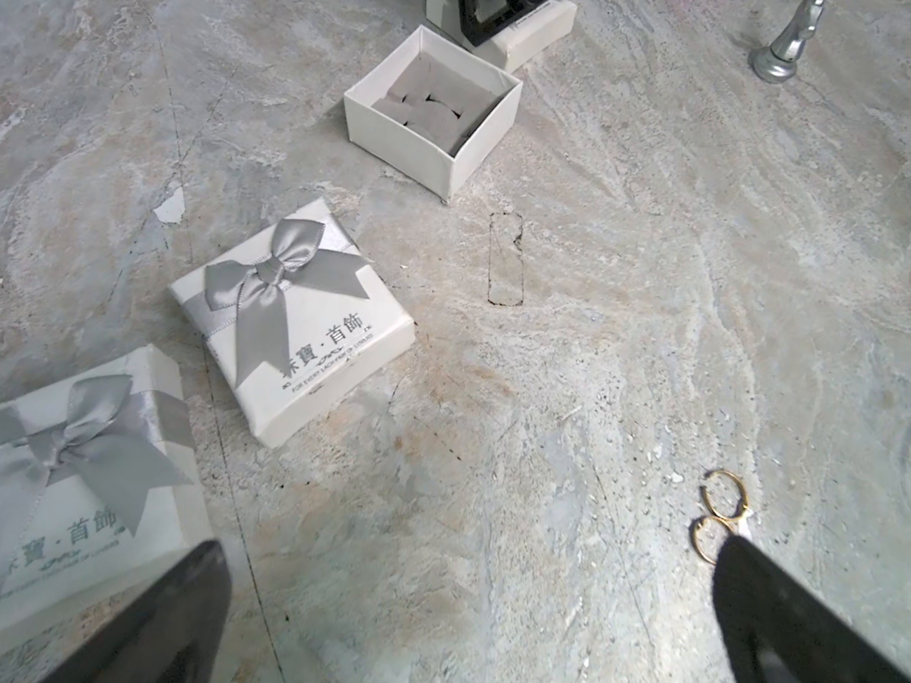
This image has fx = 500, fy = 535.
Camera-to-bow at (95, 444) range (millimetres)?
172 mm
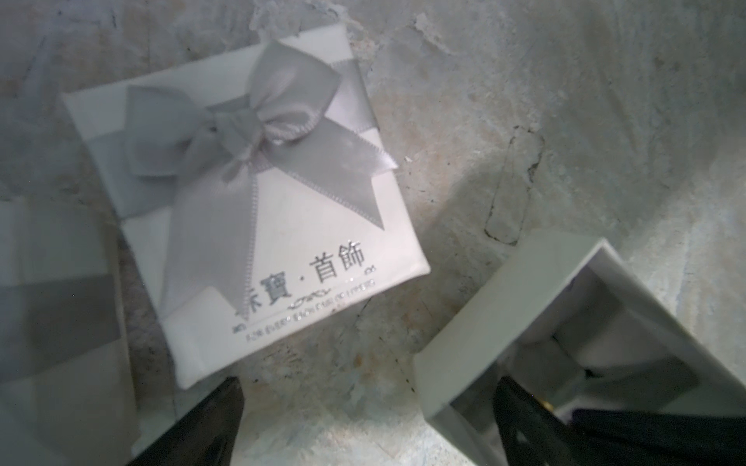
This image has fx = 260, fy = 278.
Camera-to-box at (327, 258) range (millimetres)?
71 mm
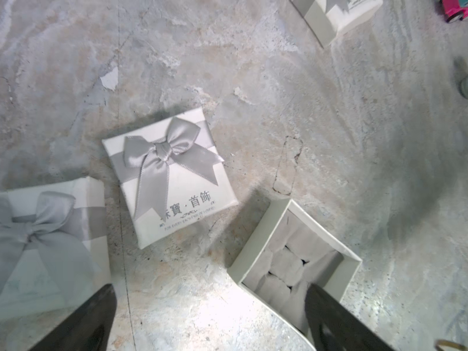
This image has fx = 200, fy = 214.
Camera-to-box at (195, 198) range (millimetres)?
136 mm
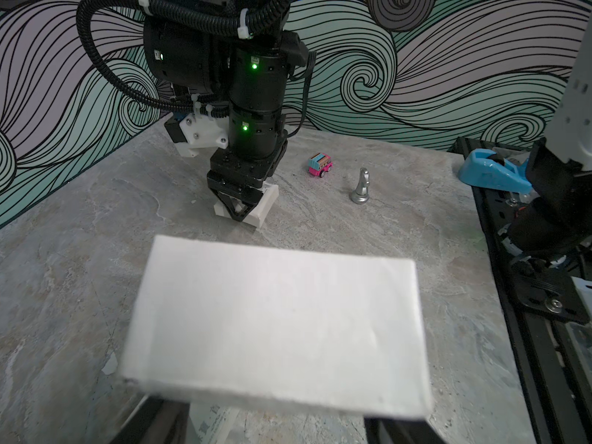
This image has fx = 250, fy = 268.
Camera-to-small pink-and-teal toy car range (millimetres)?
451 mm
